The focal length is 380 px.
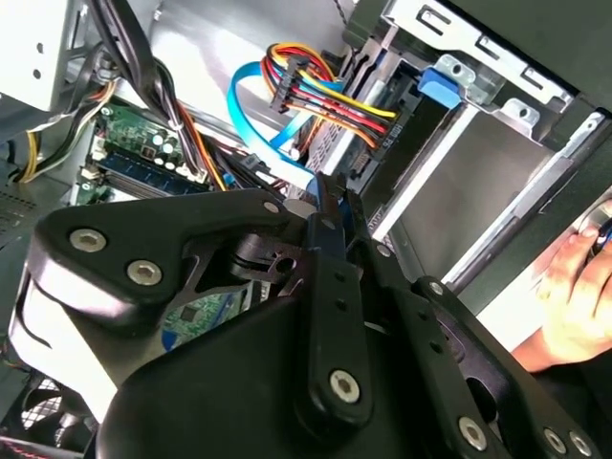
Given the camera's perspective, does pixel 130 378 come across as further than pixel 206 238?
No

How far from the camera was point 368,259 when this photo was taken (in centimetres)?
11.9

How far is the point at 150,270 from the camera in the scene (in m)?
0.071

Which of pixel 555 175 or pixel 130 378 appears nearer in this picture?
pixel 130 378

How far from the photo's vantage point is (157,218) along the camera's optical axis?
84 millimetres

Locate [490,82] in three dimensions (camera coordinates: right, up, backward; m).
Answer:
(0.076, 0.059, -0.154)

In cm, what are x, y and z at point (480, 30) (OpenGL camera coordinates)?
(6.1, 6.9, -13.0)

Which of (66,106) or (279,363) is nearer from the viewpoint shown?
(279,363)

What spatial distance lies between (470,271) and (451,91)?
88 millimetres

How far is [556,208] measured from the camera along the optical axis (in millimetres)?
164

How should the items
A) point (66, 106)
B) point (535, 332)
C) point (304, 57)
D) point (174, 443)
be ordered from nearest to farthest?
point (174, 443) < point (304, 57) < point (66, 106) < point (535, 332)

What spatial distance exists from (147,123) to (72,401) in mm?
243

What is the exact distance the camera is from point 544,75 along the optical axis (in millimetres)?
139

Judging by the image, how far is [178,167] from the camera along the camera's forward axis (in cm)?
30.8

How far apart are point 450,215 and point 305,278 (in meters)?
0.181

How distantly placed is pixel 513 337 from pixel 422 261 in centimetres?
29.2

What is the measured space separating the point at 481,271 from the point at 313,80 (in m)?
0.119

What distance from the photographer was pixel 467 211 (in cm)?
23.1

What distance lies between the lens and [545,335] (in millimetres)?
448

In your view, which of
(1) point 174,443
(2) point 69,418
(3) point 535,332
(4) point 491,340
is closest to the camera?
(1) point 174,443

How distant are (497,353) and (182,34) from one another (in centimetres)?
29.0

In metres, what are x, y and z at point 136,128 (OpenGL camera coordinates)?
(-0.134, 0.078, -0.299)

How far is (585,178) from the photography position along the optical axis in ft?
0.514
